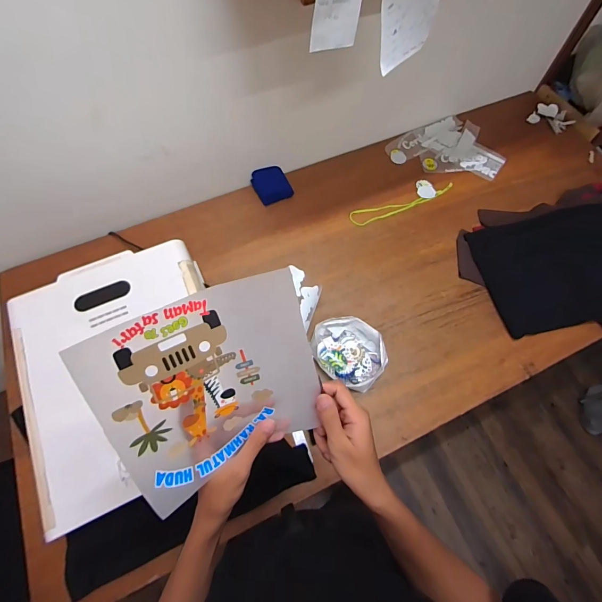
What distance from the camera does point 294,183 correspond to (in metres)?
1.140

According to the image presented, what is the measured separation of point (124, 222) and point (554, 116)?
162.4cm

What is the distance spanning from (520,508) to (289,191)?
1653mm

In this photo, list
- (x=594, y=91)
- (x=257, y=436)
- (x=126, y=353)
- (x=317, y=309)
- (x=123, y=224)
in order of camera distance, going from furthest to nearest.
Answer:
(x=594, y=91), (x=123, y=224), (x=317, y=309), (x=257, y=436), (x=126, y=353)

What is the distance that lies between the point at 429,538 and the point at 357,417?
0.172m

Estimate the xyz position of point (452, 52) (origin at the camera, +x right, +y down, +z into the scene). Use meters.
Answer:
(0.504, -0.827, 1.119)

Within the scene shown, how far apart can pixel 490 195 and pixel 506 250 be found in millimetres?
207

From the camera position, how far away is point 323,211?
110.5 centimetres

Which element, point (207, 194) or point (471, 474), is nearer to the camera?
point (207, 194)

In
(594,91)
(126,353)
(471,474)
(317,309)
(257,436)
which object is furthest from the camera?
(471,474)

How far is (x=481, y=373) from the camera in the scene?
879mm

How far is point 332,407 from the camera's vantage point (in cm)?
36.7

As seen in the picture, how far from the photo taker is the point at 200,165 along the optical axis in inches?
40.92

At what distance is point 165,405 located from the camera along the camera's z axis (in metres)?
0.326

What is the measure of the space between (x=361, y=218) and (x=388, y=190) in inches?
5.94

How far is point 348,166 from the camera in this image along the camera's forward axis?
45.73 inches

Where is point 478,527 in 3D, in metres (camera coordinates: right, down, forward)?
(0.745, 0.947, 1.406)

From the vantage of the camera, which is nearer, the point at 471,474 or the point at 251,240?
the point at 251,240

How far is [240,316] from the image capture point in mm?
339

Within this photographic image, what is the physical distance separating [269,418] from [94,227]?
954 mm

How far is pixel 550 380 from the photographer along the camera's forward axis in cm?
165.6

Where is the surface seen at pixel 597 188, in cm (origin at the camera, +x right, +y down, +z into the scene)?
(96.8, -36.7, 109.7)

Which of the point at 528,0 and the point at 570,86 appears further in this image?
the point at 570,86
